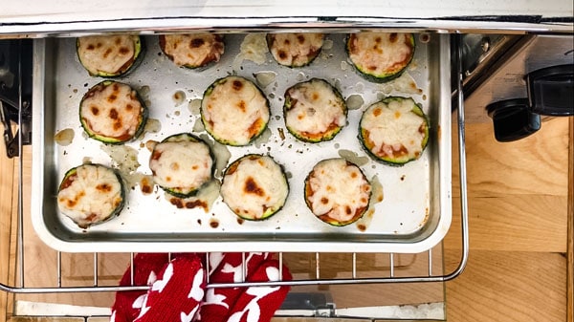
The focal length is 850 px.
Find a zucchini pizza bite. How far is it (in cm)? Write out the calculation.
Location: (394, 130)
Edge pixels: (359, 127), (428, 133)
Apparent size = sqrt((428 - 359)^2 + (133 - 127)^2) = 69 px
Physical size ≈ 6.5 cm
Distance from the camera = focal length * physical size / apparent size = 850 * 6.5 / 69 = 80.1 cm
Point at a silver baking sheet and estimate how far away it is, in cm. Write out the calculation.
Location: (178, 114)
Edge pixels: (34, 148), (448, 160)
Apparent size = sqrt((448 - 34)^2 + (160 - 148)^2) = 414 px
Physical size ≈ 39.7 cm
Distance from the camera = focal length * physical size / apparent size = 850 * 39.7 / 414 = 81.5 cm
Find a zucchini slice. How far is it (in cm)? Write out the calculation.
Location: (234, 111)
Edge pixels: (211, 84), (256, 137)
Apparent size = sqrt((256 - 211)^2 + (137 - 84)^2) = 70 px
Physical size ≈ 6.5 cm
Distance from the camera = focal length * physical size / apparent size = 850 * 6.5 / 70 = 78.9 cm
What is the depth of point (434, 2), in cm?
63.2
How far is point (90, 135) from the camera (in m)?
0.805
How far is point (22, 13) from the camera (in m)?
0.650
